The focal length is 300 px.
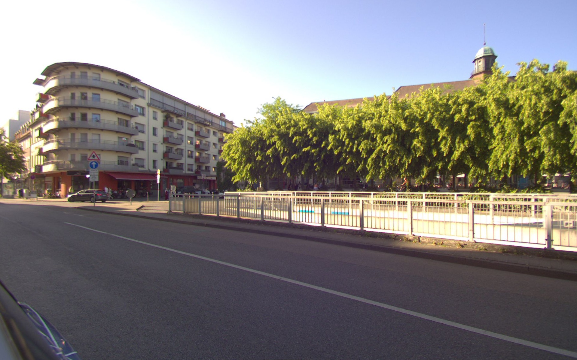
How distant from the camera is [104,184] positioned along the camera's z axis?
43043 mm

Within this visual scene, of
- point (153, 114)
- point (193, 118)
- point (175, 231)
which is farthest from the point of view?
point (193, 118)

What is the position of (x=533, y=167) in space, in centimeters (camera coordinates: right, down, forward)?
(1157, -51, 1392)

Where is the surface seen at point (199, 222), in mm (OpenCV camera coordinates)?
(-3565, 1790, 12624)

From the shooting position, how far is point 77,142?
136 ft

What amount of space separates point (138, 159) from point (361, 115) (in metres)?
40.1

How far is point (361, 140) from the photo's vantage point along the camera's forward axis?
2059cm

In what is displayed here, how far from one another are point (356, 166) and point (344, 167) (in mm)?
796

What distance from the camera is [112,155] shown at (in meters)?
43.9

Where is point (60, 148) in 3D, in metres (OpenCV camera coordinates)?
(-30.05, -4.03, 40.36)

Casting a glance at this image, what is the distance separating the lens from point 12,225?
12.4 meters

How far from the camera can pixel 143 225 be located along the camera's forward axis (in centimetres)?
1278

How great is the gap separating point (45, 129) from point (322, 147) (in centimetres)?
4250

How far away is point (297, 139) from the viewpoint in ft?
75.3

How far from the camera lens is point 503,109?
15.3 m

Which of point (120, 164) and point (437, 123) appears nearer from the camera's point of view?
point (437, 123)

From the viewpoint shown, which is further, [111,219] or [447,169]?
[447,169]

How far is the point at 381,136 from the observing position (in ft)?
62.9

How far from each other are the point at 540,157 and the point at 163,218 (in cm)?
1828

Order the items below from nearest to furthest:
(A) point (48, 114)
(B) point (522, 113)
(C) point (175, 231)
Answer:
(C) point (175, 231)
(B) point (522, 113)
(A) point (48, 114)

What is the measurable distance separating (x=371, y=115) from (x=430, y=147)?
462 cm

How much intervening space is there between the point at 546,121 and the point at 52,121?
57607 millimetres
